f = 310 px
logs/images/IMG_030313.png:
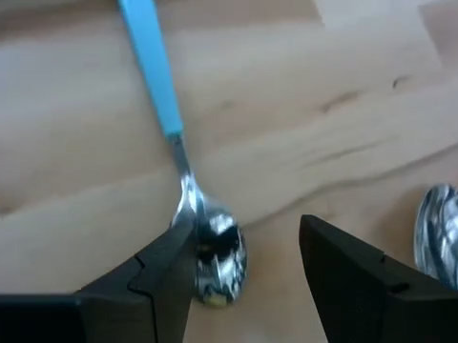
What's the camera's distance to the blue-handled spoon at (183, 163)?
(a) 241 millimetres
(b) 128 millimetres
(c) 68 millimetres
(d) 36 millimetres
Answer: b
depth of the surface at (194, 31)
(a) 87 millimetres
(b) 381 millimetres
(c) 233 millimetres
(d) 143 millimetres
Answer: d
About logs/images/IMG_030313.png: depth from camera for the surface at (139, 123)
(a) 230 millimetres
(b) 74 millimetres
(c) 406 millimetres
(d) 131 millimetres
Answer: d
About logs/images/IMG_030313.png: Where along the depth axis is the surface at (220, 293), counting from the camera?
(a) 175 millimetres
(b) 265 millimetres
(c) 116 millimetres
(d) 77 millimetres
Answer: c
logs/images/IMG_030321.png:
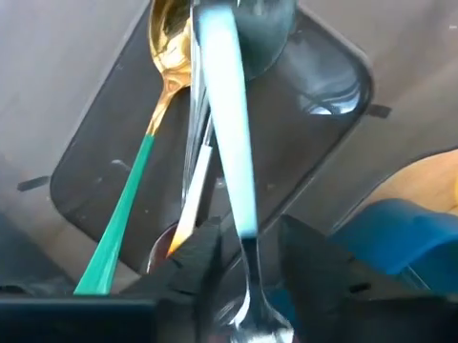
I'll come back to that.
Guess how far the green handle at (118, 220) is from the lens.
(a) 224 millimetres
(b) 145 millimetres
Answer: b
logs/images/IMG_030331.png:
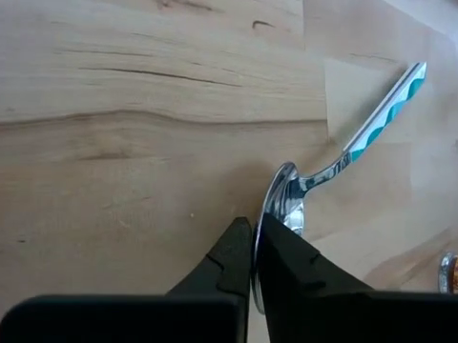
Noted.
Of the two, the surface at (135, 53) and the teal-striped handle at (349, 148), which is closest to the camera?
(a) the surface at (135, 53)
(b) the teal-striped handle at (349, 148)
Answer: a
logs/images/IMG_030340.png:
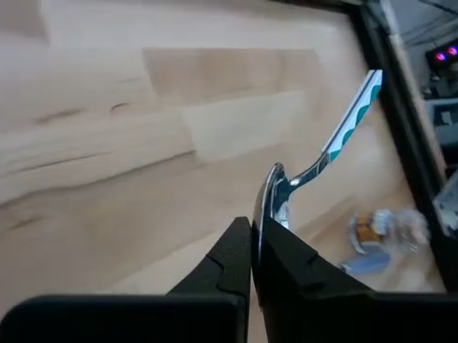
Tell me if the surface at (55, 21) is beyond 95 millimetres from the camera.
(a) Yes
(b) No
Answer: a
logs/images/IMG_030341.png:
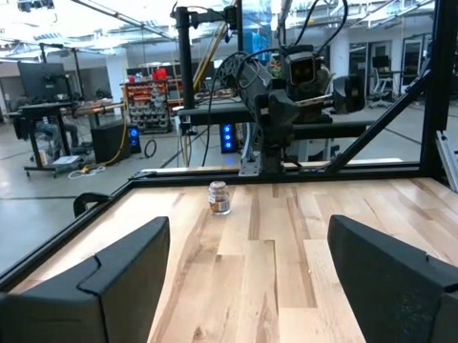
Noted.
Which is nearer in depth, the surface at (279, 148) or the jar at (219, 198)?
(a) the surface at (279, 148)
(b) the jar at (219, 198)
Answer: b
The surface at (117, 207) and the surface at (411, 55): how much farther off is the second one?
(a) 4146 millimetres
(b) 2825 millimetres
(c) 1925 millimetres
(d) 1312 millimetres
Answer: a
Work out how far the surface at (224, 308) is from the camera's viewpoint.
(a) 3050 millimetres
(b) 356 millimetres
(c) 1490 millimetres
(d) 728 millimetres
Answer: b
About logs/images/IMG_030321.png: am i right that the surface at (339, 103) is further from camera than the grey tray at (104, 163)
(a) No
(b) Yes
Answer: a
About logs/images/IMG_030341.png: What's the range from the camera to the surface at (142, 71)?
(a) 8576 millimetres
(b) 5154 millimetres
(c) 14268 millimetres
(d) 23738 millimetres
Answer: b
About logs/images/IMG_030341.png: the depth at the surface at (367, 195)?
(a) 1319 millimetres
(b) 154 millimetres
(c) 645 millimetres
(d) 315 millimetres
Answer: c
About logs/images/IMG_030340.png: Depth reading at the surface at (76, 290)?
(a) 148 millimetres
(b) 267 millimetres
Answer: a
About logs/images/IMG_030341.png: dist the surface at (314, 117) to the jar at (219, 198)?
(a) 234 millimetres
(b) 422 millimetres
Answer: a
